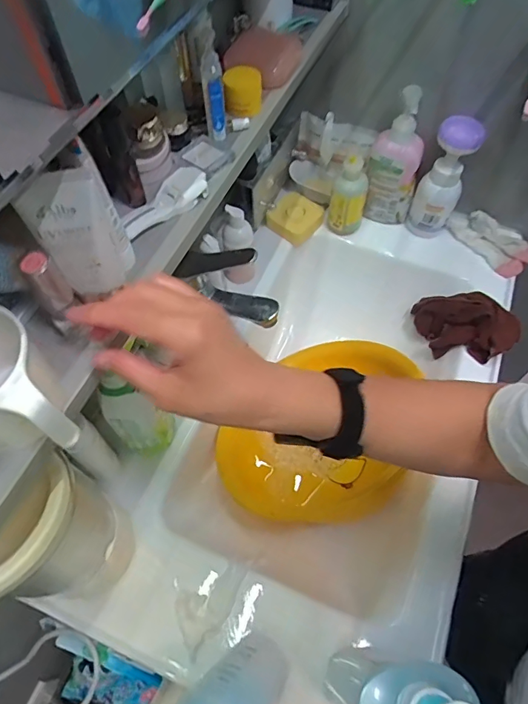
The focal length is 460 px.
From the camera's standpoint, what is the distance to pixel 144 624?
532mm

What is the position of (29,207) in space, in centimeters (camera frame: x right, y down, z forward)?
(-14.3, -8.8, 28.2)

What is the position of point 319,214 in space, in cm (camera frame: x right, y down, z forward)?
(9.8, -24.3, 82.0)

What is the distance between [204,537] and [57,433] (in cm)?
36.5

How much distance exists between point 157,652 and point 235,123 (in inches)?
22.50

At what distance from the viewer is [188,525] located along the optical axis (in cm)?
59.7

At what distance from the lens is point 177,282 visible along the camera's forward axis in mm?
328

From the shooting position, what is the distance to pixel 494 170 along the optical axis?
2.340 ft

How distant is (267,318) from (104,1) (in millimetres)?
550

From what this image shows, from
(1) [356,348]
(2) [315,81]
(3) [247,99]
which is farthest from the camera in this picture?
(2) [315,81]

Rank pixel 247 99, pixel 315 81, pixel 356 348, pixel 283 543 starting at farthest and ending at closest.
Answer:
pixel 315 81
pixel 356 348
pixel 283 543
pixel 247 99

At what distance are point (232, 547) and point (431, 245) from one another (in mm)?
607

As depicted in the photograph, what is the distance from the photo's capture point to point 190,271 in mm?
557

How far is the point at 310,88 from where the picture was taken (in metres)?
0.85

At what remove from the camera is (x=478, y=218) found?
82.6 cm

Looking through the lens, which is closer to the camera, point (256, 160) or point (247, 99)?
point (247, 99)

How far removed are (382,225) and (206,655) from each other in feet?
2.35

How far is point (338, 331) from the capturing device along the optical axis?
87.3cm

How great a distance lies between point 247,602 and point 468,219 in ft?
2.37

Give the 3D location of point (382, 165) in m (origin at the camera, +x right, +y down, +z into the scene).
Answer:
(0.193, -0.304, 0.756)

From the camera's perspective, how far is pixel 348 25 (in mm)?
663

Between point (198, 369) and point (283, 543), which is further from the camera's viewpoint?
point (283, 543)

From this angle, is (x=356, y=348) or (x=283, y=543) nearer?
(x=283, y=543)
